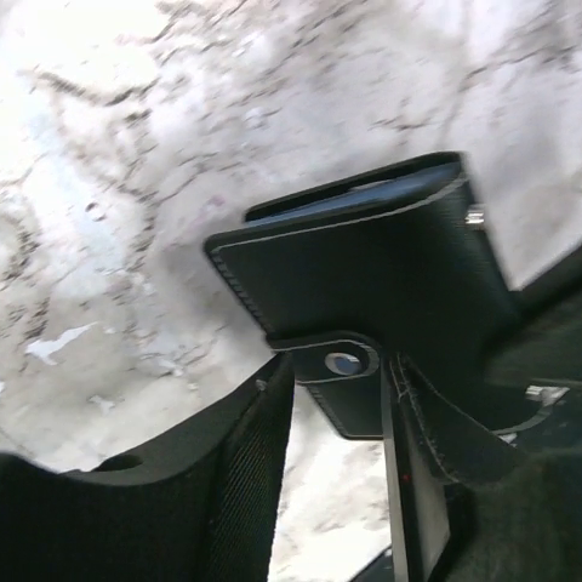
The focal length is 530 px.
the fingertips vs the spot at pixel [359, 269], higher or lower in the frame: lower
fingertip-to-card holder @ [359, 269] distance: 1 inch
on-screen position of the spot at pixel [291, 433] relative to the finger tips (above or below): below
